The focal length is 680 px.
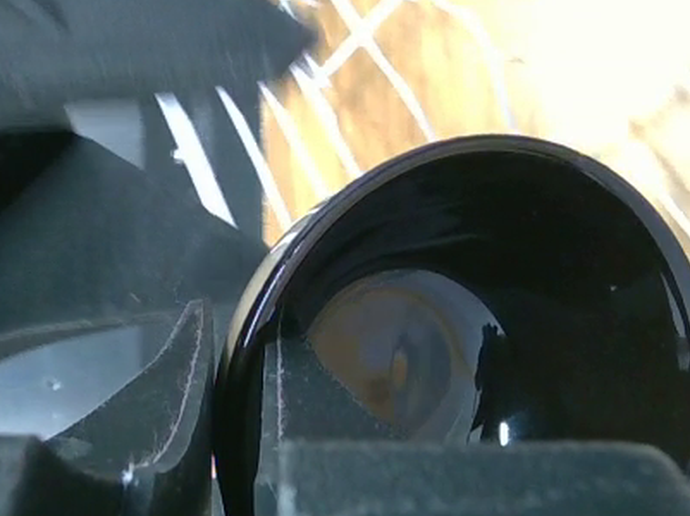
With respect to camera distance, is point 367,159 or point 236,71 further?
point 367,159

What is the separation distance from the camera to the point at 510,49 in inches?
12.24

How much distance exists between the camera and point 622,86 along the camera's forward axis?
279 mm

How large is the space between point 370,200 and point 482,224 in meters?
0.039

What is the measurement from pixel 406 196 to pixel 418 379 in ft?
0.185

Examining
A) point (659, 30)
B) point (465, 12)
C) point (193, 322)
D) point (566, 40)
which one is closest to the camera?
point (193, 322)

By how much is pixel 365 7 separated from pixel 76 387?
37.1cm

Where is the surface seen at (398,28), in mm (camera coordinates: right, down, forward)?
(27, -119, 350)

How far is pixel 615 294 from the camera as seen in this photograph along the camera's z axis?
0.168 meters

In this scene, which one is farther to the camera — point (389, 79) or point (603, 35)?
point (389, 79)

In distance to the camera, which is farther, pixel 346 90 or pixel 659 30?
pixel 346 90

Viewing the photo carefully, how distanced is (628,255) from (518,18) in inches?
7.24

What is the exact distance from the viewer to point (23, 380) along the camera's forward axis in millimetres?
551

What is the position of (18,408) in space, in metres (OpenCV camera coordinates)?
(-0.274, 0.127, 0.545)

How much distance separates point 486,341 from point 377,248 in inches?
1.72

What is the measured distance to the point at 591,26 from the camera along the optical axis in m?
0.288

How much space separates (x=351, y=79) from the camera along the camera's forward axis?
368mm

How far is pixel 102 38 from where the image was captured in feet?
0.293

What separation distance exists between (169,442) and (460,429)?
0.411ft

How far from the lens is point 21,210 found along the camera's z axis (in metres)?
0.180

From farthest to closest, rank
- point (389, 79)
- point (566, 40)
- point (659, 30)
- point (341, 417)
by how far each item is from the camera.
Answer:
point (389, 79) → point (566, 40) → point (659, 30) → point (341, 417)

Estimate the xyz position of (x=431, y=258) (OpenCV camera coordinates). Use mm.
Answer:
(22, 0, 181)

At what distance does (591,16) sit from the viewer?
0.947 ft
